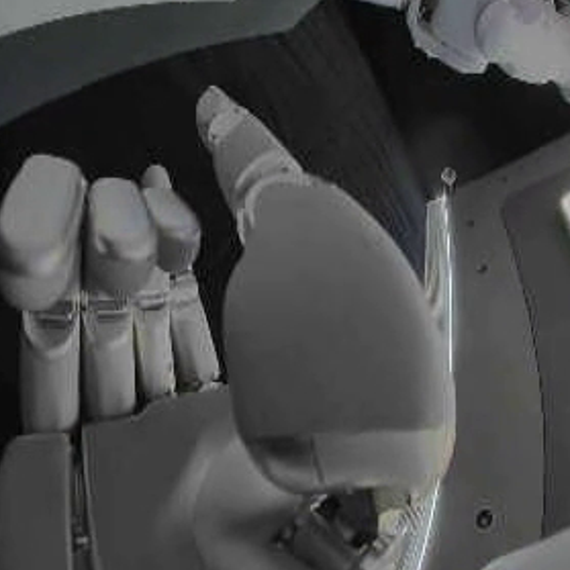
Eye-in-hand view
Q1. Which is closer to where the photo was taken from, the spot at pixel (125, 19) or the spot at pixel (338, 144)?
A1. Going with the spot at pixel (125, 19).

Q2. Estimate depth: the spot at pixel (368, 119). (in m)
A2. I'd say 1.95 meters.

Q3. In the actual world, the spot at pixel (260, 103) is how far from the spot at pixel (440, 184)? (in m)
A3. Around 2.57 meters, point to point.

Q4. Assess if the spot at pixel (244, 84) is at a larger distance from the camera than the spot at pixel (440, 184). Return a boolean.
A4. false

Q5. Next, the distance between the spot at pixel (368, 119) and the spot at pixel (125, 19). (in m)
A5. Close to 2.09 meters.

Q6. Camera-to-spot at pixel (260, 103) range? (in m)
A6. It's roughly 1.01 meters from the lens.

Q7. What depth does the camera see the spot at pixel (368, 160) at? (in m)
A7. The depth is 1.78 meters.

